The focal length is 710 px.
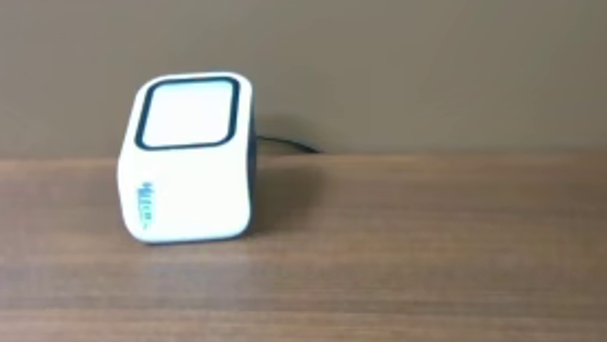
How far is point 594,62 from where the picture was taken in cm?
56.6

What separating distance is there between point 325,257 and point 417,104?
0.626 ft

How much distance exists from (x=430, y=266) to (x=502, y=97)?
0.20m

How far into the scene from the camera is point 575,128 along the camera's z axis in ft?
1.95

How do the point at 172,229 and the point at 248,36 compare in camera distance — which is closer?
the point at 172,229

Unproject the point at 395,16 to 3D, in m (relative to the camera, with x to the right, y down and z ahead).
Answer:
(0.077, -0.127, 0.582)

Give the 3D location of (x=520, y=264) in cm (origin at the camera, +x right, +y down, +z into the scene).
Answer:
(14.3, 6.1, 45.2)

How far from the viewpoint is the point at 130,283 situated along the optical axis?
0.48 metres

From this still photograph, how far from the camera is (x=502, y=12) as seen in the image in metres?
0.56

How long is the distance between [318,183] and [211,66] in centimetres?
14.1

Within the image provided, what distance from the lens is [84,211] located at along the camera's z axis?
58.7 centimetres

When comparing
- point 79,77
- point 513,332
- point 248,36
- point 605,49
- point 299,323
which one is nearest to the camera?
point 513,332

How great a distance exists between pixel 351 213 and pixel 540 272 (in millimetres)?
154

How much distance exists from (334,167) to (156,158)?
6.47 inches

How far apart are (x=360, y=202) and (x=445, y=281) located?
4.89 inches

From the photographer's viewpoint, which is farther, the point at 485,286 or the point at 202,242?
the point at 202,242

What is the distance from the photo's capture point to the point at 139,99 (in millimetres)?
565

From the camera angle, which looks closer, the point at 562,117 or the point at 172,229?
the point at 172,229

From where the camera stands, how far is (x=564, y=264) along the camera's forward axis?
1.464 feet

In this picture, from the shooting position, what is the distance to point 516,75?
0.58 metres

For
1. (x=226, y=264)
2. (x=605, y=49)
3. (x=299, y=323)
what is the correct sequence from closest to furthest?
(x=299, y=323) → (x=226, y=264) → (x=605, y=49)

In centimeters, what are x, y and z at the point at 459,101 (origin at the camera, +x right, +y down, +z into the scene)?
(13.6, -6.0, 60.4)

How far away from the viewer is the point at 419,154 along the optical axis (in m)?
0.62
